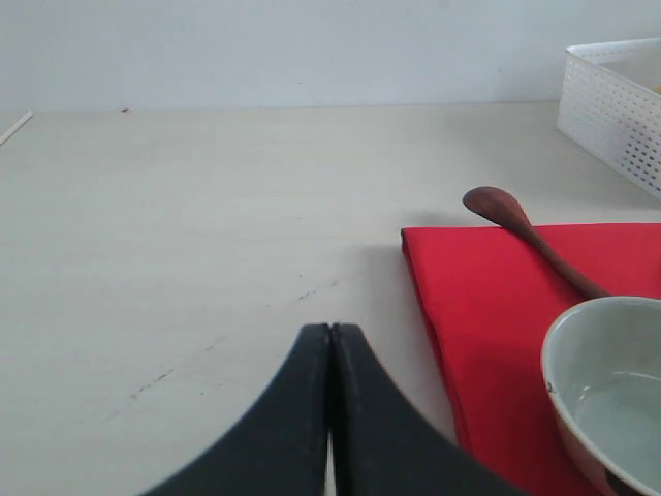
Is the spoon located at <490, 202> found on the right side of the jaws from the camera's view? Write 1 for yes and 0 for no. 1
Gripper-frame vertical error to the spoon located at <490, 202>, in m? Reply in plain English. The up/down move of the end effector in its own frame that lines it up with the spoon located at <490, 202> is 0.065m down.
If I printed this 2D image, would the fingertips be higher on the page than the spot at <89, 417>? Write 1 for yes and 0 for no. 1.
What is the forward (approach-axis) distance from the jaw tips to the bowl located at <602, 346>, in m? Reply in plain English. The along-axis distance from the fingertips to the bowl located at <602, 346> works out to 0.141m.
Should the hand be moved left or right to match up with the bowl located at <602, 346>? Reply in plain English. In the photo, the bowl located at <602, 346> is found to the right of the gripper.
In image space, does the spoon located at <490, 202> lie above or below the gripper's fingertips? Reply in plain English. In the camera image, the spoon located at <490, 202> is above the gripper's fingertips.
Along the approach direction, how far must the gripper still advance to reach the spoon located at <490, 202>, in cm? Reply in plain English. The approach-axis offset between the TCP and the spoon located at <490, 202> is 32.1cm.
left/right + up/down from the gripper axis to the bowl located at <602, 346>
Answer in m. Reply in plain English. The alignment correction needed for the bowl located at <602, 346> in the gripper's frame is 0.150m right and 0.090m down.
